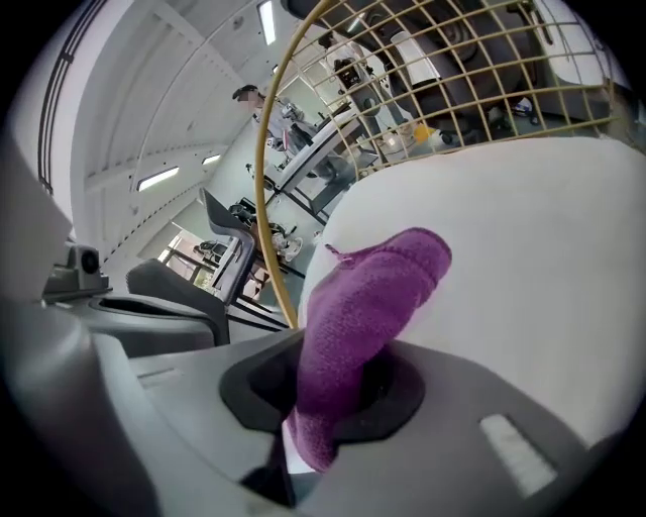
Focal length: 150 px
1. How much extra depth does the point at 423,206 have over the cloth at 373,294, in cm? Reply in plain English.
6.6 centimetres behind.
